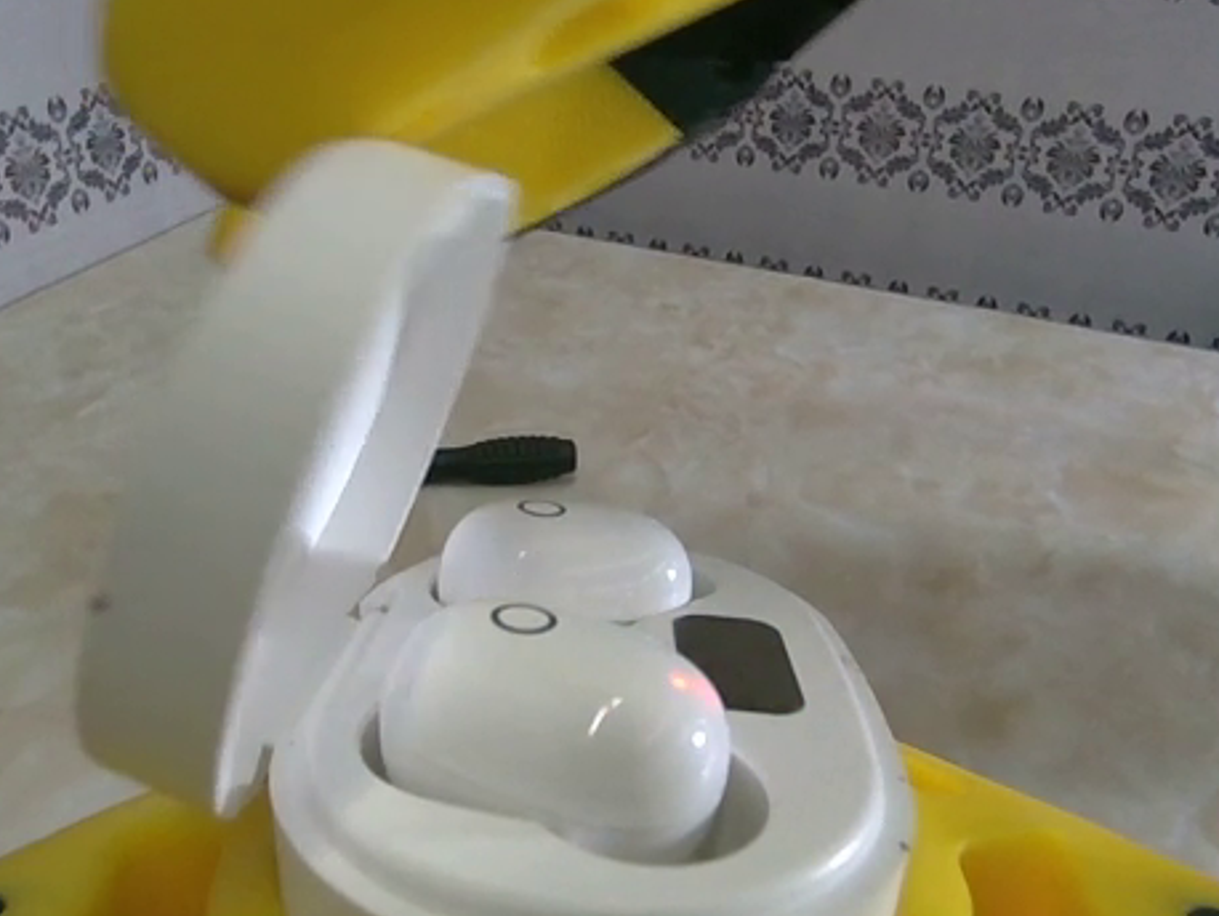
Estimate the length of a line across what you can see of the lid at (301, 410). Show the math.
Actual span ≈ 3.8 cm
Opposite edges: (143, 780), (414, 149)
Span in the image = √((414 - 143)² + (780 - 149)²) = 687 px
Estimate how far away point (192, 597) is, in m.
0.051
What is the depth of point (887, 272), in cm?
73.1
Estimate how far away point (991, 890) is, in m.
0.067
